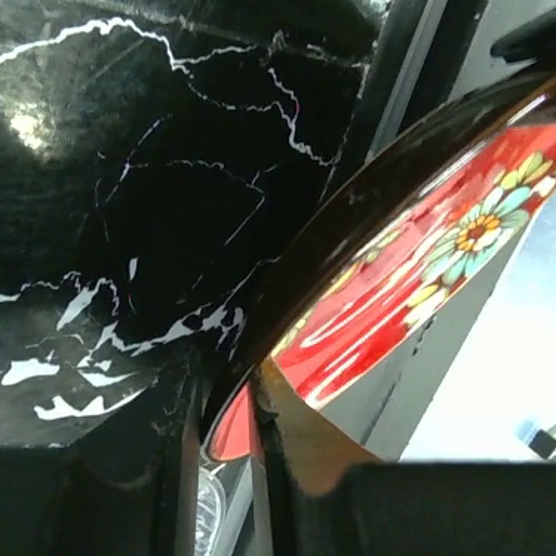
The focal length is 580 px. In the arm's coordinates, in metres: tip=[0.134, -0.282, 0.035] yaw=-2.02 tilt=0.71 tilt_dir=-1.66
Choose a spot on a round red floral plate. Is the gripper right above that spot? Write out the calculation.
Round red floral plate: at (482, 197)
Going straight down, the gripper lands at: (176, 311)
Error right in the image ≈ 0.109 m
Error up in the image ≈ 0.013 m
Image right, in the arm's axes = (cos(yaw), sin(yaw)) = (cos(-2.02), sin(-2.02)) = (-0.434, -0.901)
Image up, in the arm's axes = (-sin(yaw), cos(yaw)) = (0.901, -0.434)
Move = error right × image right + error up × image up = 0.109 × (-0.434, -0.901) + 0.013 × (0.901, -0.434) = (-0.036, -0.104) m
Goal = tip + move = (0.134, -0.282) + (-0.036, -0.104) = (0.098, -0.386) m
Distance to move = √((-0.036)² + (-0.104)²) = 0.110 m
Lined up (within 0.02 m)? 0.110 ≥ 0.02, so no
